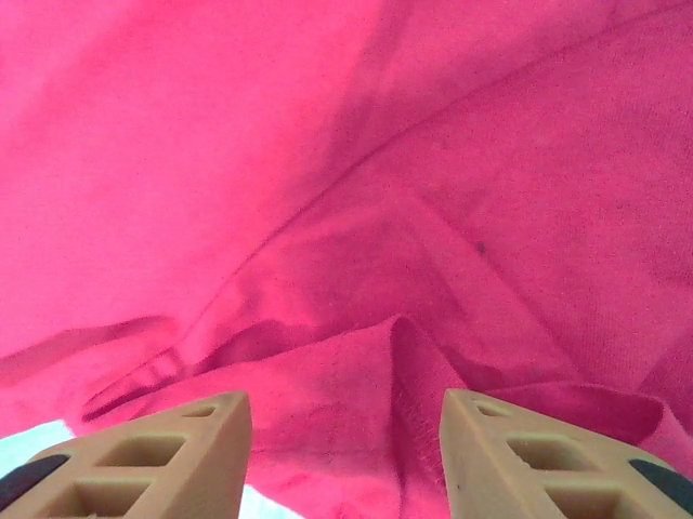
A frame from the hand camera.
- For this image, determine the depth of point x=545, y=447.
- 7.2 cm.
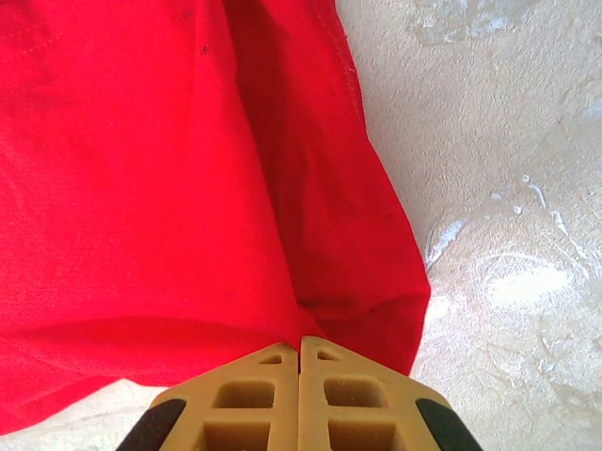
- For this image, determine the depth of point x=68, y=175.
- 14.6 cm.
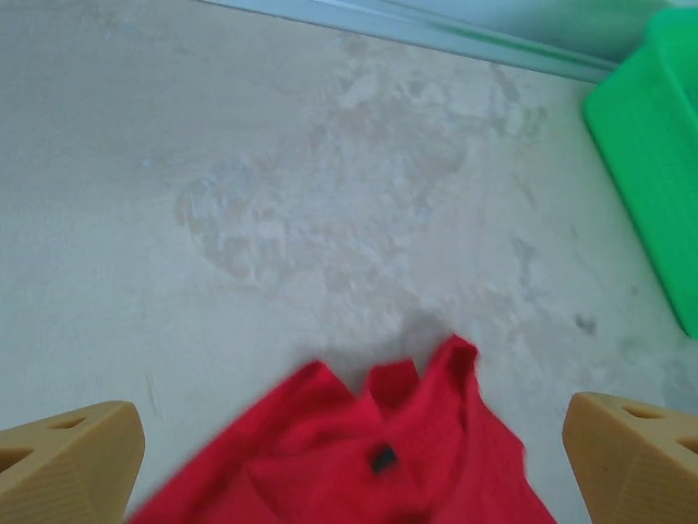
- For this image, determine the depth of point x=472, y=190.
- 35.9 cm.
